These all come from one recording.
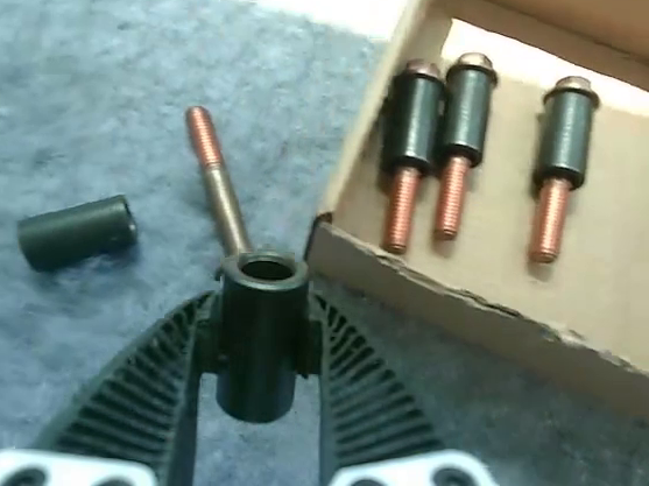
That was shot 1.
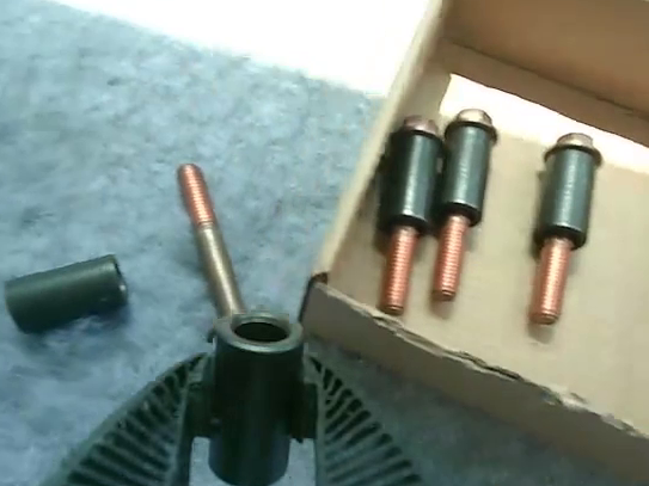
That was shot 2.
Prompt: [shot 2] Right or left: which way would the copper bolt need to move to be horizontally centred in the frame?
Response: left

